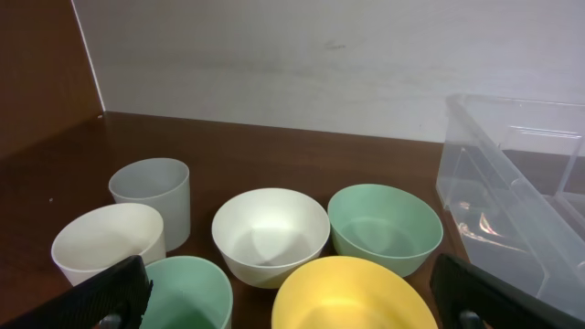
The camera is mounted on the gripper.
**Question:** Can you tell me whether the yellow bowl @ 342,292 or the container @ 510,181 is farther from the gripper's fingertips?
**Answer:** the container

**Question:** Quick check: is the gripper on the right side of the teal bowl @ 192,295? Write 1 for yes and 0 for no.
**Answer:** 1

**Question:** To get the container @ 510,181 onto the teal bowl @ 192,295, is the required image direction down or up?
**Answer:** down

